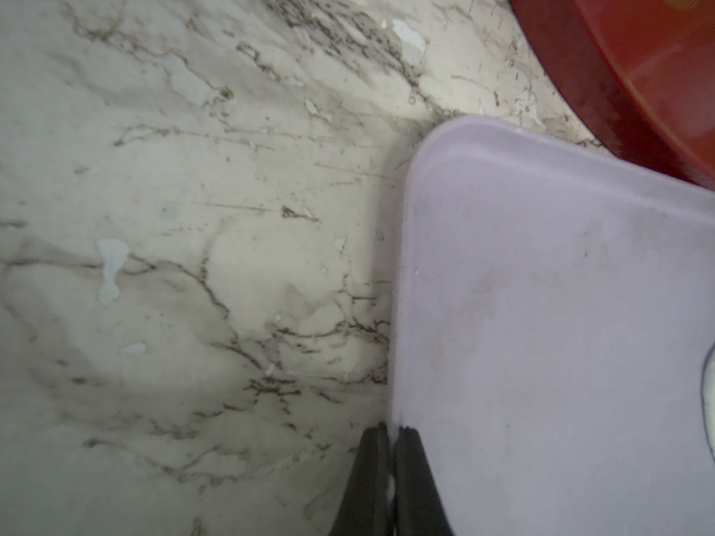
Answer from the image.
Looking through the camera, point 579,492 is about 4.2 inches away.
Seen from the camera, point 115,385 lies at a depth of 3.3 inches.
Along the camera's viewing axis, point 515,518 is 4.0 inches out.
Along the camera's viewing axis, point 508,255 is 4.5 inches out.
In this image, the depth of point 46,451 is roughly 3.1 inches.
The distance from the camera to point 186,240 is 3.6 inches.
